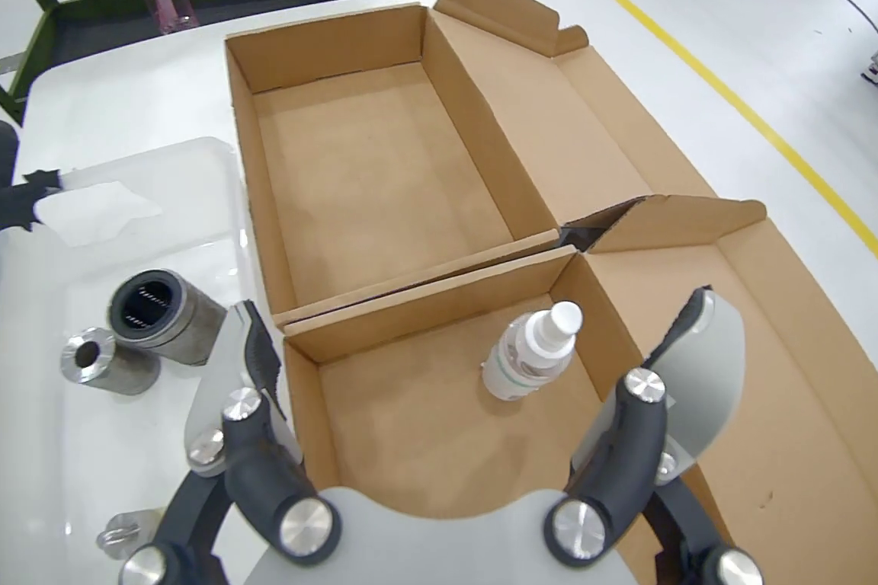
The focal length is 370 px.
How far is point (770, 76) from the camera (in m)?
1.648
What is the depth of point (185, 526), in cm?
7.1
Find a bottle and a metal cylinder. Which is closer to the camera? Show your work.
Bottle: at (529, 363), depth ~ 19.4 cm
Metal cylinder: at (155, 305), depth ~ 25.5 cm
Compare the depths: 19.4 < 25.5
Closer: bottle
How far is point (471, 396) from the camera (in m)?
0.284
